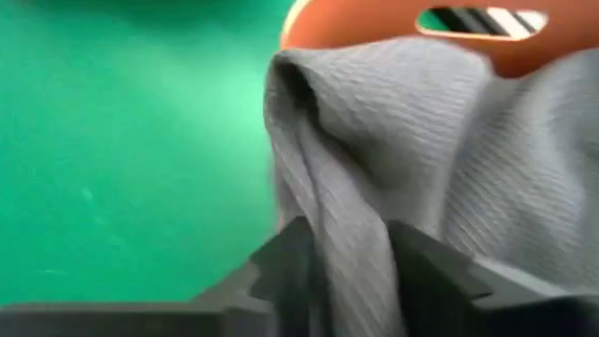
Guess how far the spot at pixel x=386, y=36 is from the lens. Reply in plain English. 0.173 m or so.
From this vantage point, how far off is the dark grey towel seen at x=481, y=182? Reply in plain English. Roughly 0.114 m from the viewpoint.
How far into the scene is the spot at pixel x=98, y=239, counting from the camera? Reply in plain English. 0.254 m or so.
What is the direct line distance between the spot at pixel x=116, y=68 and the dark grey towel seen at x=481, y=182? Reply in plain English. Approximately 0.282 m.
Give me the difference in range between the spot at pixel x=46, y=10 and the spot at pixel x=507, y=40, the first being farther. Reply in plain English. That's about 0.133 m.
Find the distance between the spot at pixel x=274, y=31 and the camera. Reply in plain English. The depth is 0.273 m.
